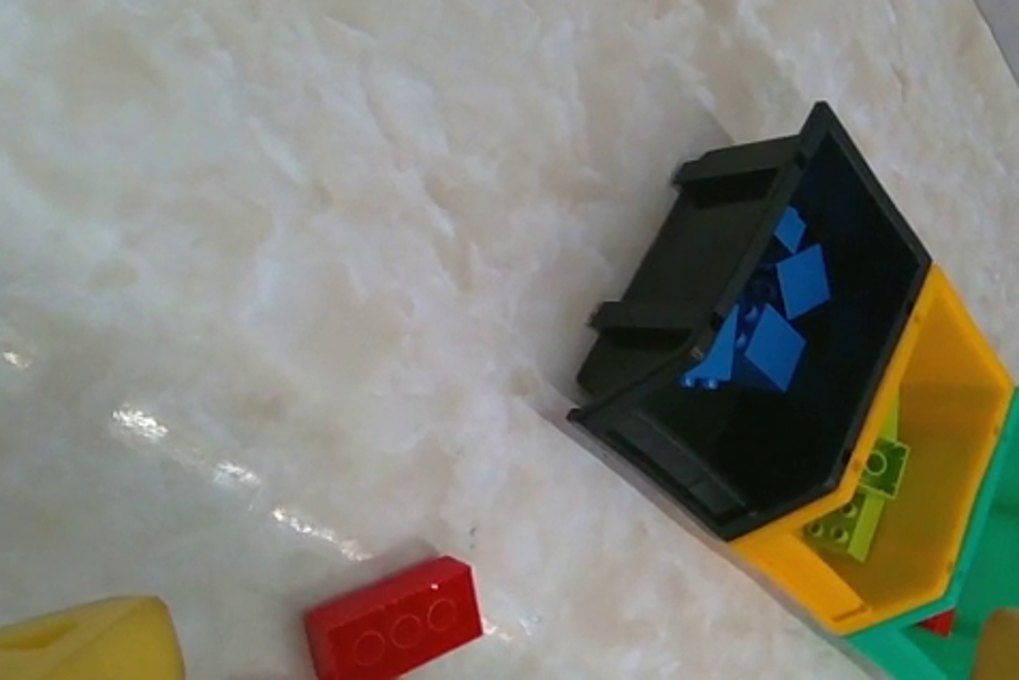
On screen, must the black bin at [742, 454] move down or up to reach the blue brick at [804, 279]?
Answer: Up.
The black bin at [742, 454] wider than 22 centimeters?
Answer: No.
